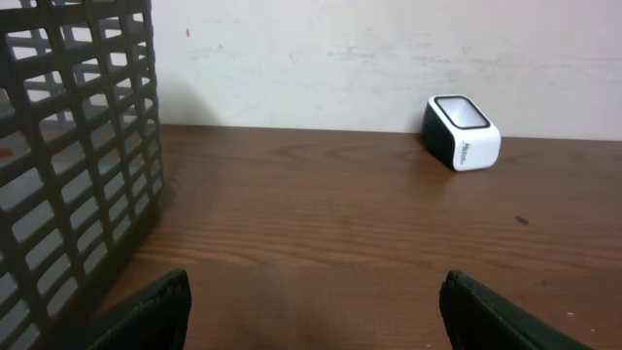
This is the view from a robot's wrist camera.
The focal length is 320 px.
How much do the fingers need to go left or right to get in line with the basket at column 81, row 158 (cm)?
The side-to-side move that centers the gripper on the basket is 15.9 cm to the left.
Range to the basket (cm)?
In camera coordinates, the basket has a depth of 21.5 cm.
